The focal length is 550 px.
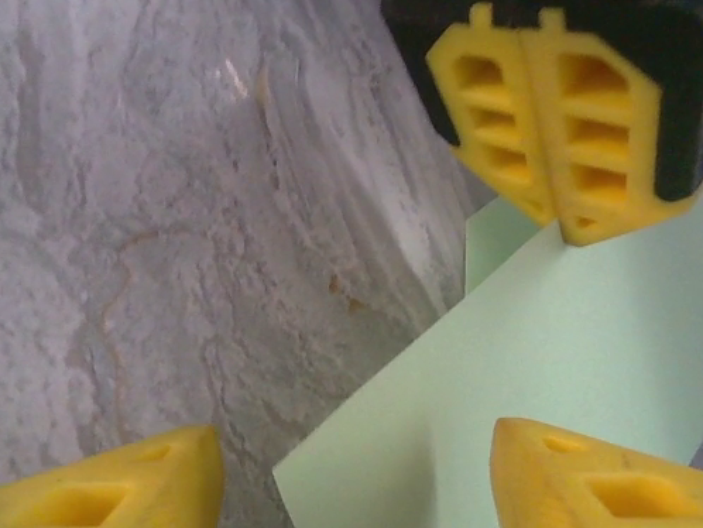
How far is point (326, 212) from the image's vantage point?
15.0 cm

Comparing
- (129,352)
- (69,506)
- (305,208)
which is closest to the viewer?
(69,506)

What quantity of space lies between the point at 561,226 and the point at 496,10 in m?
0.056

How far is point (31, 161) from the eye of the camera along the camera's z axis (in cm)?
12.0

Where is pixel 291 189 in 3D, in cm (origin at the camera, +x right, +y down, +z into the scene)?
(-1.6, -2.0, 14.7)

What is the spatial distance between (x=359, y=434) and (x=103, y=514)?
0.170 feet

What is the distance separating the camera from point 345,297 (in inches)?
5.69

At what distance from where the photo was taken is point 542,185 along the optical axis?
110 mm

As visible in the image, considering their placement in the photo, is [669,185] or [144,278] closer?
[669,185]

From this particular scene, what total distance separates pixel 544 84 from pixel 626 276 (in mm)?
79

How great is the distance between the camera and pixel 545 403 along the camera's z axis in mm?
127

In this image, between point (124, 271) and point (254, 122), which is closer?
point (124, 271)

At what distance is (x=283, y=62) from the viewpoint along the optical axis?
0.519 feet

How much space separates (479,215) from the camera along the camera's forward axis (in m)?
0.173

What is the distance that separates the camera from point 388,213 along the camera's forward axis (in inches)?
6.25

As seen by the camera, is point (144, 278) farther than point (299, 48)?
No

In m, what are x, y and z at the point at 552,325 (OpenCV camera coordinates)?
(0.046, 0.014, 0.127)

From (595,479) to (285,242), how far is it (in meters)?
0.092

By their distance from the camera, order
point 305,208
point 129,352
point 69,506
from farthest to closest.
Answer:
1. point 305,208
2. point 129,352
3. point 69,506

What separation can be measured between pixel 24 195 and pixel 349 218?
78 mm

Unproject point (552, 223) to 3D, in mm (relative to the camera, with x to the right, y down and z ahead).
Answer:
(44, -9, 121)

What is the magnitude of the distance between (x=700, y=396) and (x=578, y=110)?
128 mm

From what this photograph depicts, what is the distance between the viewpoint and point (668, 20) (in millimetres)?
65
